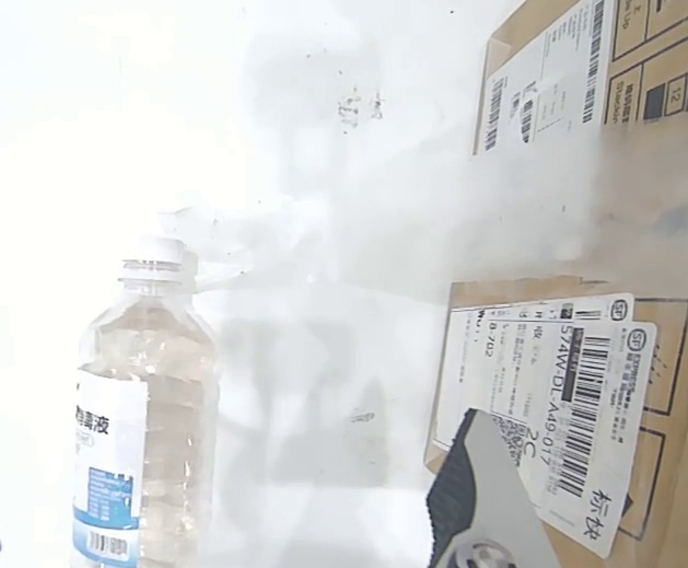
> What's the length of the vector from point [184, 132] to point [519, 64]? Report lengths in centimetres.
16.4 centimetres.
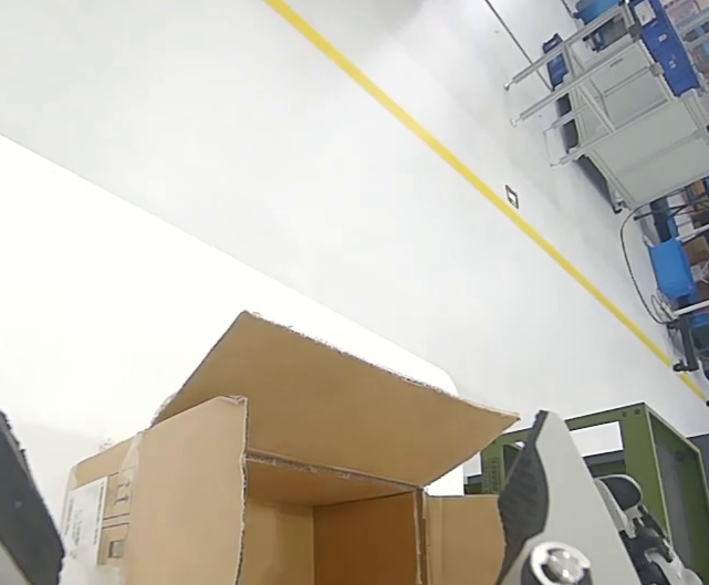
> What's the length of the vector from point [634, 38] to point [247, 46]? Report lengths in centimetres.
253.1 centimetres.
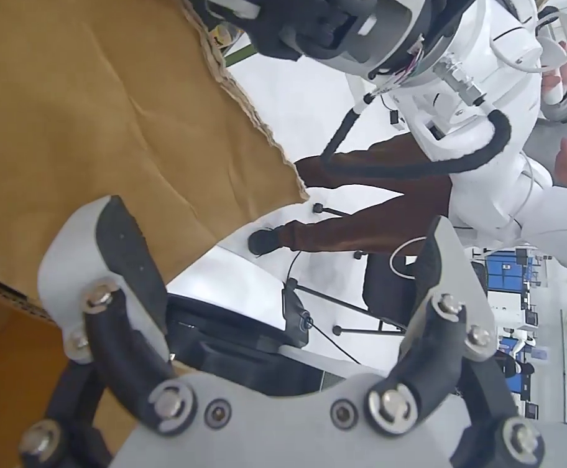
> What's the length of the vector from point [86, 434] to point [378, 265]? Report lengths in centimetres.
132.1 centimetres.
